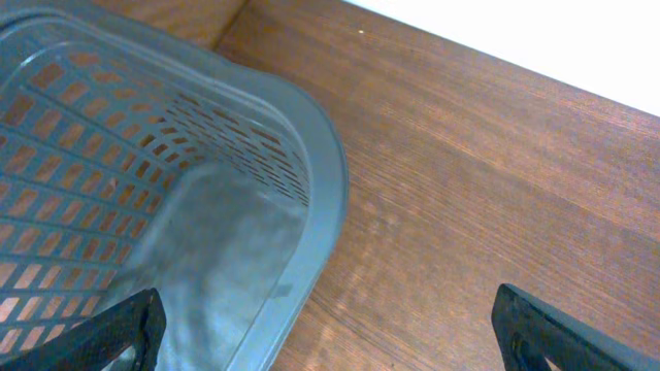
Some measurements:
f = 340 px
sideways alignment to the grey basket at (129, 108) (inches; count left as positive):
+8.3
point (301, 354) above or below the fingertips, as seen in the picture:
below
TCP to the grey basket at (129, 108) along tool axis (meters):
0.275
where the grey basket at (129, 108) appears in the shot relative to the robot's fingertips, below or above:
above
